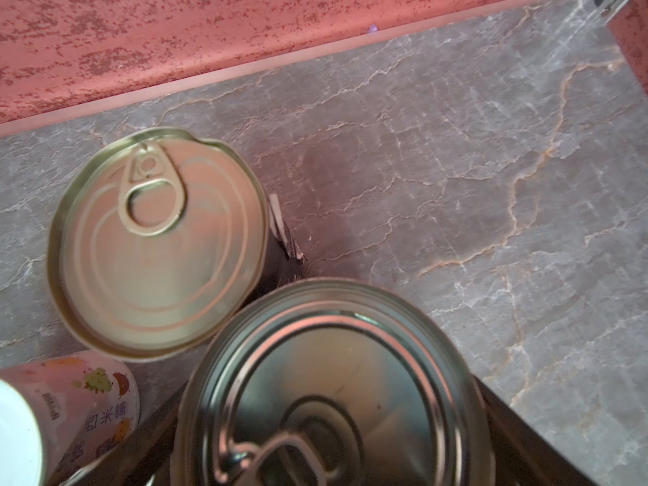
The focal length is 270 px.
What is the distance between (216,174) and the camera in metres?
0.10

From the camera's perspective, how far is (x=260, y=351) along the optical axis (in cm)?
8.0

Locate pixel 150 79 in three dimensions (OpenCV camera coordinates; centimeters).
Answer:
(-15.4, -13.5, 24.2)

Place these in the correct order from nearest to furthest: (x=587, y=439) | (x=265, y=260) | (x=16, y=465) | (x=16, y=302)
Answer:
(x=265, y=260) → (x=16, y=465) → (x=587, y=439) → (x=16, y=302)

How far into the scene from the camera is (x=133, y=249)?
92 millimetres

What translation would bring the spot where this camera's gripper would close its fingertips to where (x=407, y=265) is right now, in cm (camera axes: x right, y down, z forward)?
(5.7, -3.5, 9.9)

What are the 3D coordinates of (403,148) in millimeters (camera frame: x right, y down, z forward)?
(63, -70, 213)

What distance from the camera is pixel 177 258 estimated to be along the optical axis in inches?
3.60

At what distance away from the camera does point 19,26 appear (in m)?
0.19

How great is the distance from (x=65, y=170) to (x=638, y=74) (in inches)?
21.20

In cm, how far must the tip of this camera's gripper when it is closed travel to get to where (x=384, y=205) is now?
13.9

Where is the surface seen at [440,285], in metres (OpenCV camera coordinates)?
(0.082, 0.028, 0.191)

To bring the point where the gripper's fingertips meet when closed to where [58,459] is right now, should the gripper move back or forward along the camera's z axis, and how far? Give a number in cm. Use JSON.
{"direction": "forward", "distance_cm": 3.3}

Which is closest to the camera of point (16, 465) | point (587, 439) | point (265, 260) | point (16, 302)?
point (265, 260)

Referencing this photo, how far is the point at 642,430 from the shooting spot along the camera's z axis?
170 millimetres

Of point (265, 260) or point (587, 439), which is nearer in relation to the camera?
point (265, 260)

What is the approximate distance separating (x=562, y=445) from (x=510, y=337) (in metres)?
0.07

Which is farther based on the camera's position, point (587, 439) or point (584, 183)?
point (584, 183)

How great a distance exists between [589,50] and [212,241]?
33.5cm

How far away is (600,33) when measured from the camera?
0.23 m

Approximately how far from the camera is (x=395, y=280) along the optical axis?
0.632 ft

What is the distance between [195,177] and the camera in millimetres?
96

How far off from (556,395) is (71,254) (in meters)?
0.27

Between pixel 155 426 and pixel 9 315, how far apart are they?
21.6cm

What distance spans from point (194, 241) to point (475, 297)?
181 millimetres

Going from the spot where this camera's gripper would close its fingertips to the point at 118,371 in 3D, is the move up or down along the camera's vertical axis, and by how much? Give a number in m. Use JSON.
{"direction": "down", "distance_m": 0.029}
